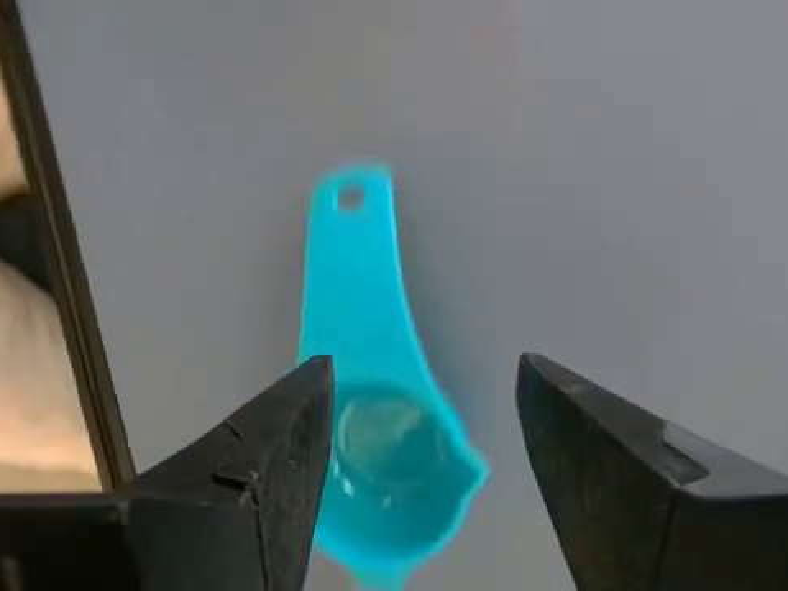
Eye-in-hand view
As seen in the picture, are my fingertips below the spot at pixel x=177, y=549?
no
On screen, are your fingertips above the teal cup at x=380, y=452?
yes
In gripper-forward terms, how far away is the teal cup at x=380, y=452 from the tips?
6.1 cm
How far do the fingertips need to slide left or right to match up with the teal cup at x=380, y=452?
left: 1.2 cm
